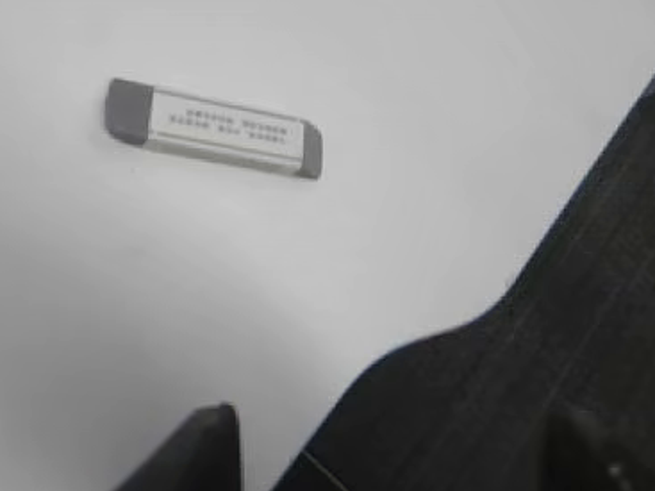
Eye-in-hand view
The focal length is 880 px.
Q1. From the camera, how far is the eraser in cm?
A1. 24.5

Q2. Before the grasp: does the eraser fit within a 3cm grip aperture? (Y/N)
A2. Y.

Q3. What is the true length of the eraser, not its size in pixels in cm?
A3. 6.4

